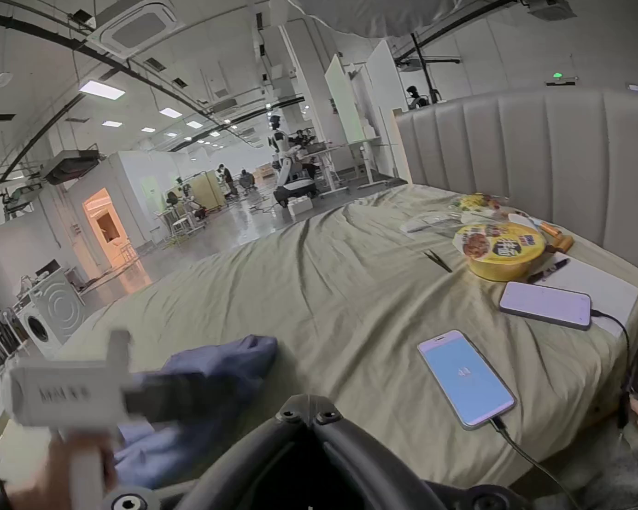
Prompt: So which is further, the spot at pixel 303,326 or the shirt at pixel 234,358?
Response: The spot at pixel 303,326

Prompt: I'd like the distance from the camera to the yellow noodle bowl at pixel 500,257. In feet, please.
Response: About 1.3 ft

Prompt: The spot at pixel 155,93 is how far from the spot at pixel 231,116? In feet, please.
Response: About 7.6 ft

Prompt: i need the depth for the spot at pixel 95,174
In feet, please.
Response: About 17.4 ft

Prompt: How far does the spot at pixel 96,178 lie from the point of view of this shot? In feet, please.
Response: About 17.5 ft

